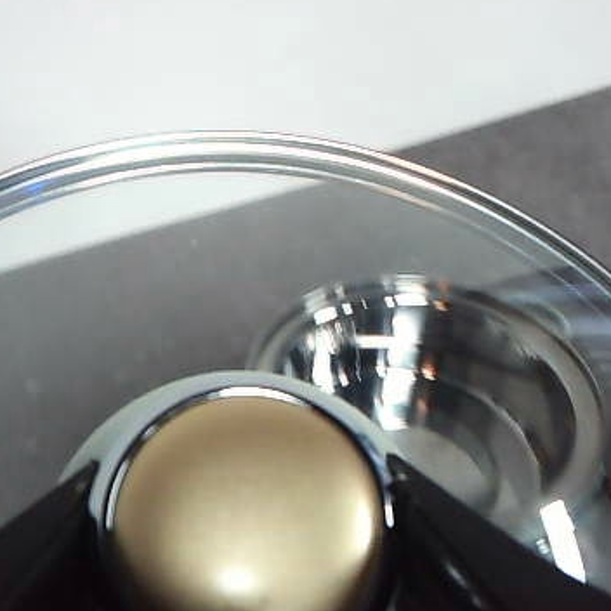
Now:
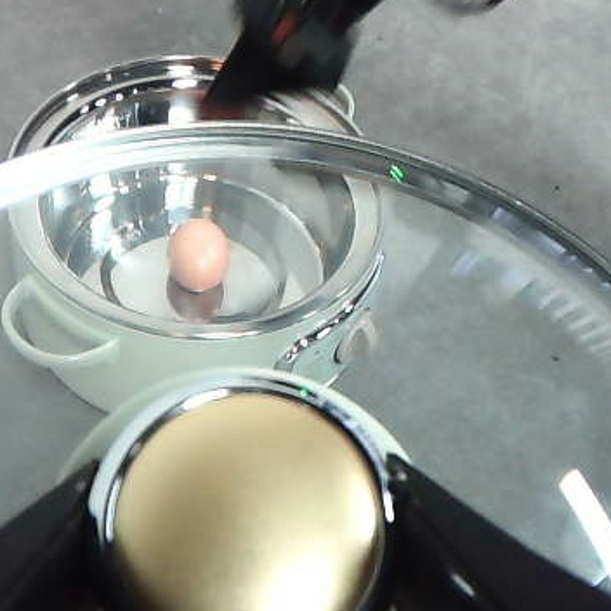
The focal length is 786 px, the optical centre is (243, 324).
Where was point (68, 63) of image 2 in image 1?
[304, 276]
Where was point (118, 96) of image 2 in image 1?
[347, 308]
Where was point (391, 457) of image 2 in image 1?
on the gripper
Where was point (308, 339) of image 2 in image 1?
hidden
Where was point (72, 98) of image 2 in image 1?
[306, 306]
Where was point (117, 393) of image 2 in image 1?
hidden
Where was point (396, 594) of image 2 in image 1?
on the gripper
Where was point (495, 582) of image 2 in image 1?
on the gripper
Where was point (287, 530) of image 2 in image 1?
moved
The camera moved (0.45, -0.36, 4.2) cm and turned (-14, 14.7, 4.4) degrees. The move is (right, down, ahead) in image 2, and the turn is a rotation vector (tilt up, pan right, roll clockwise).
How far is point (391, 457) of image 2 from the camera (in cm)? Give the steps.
Match in image 1: it moves with the camera, so can't triangulate
Depth ≈ 12.9 cm
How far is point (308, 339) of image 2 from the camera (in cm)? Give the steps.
Match in image 1: hidden, so can't triangulate
Depth ≈ 47.2 cm
